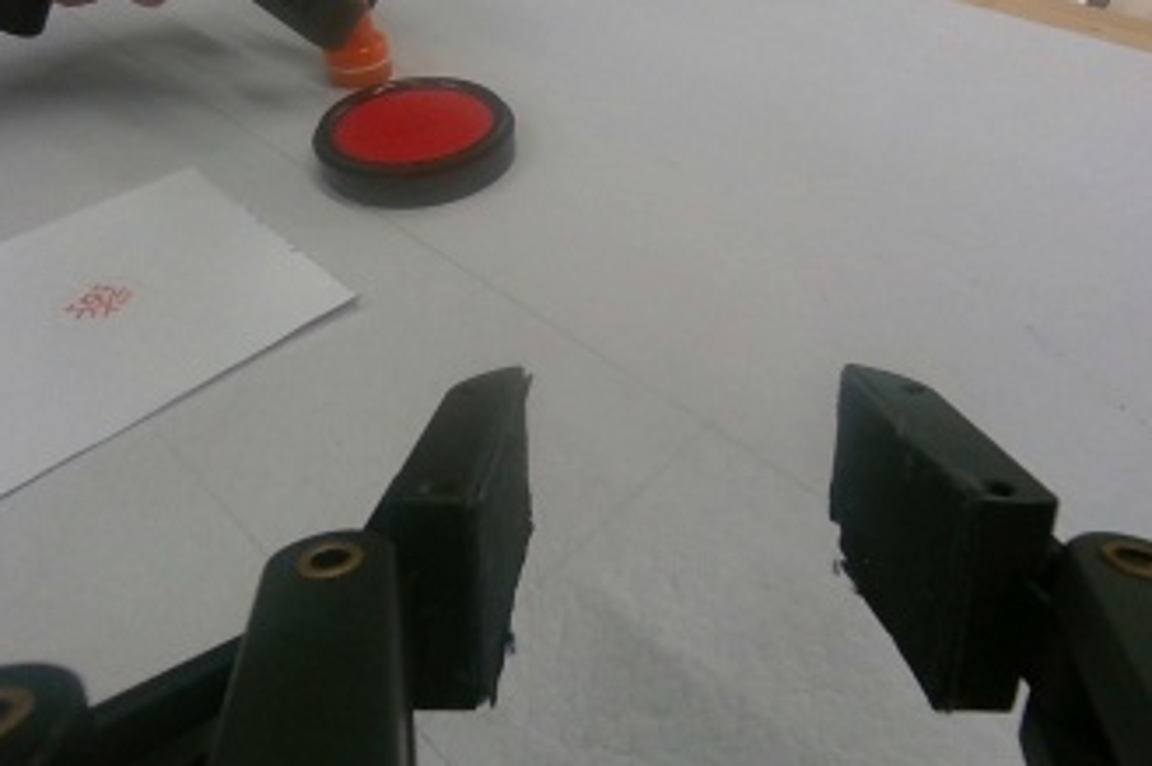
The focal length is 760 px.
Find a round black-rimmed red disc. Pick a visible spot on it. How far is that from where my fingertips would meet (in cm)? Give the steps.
Where the fingertips would meet: at (675, 428), depth ≈ 11.2 cm
Round black-rimmed red disc: at (411, 141), depth ≈ 25.6 cm
Forward = object depth - fingertip depth = 25.6 - 11.2 = 14.4 cm
Right of the fingertips ≈ -7.7 cm
Down from the fingertips ≈ -8.8 cm
Distance = √(forward² + right² + down²) = √(14.4² + (-7.7)² + (-8.8)²) = 18.5 cm
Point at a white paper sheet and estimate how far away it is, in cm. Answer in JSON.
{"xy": [40, 341], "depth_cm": 20.7}
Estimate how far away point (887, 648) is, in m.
0.145
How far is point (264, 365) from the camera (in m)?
0.199
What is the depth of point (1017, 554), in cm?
7.1
